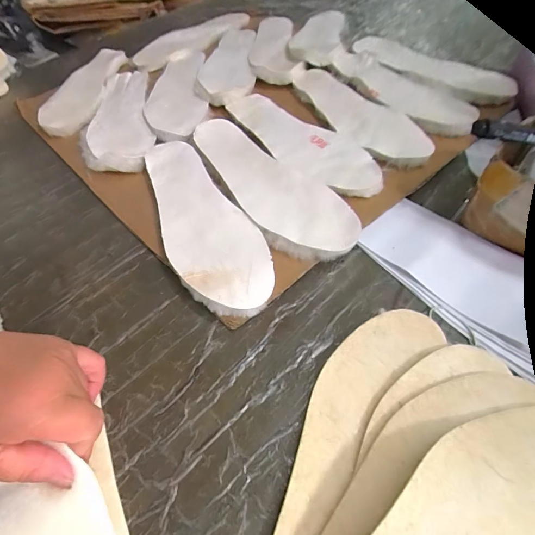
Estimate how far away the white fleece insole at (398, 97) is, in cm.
52.7
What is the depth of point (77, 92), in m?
0.579
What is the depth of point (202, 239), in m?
0.380
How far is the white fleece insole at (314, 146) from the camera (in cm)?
46.6
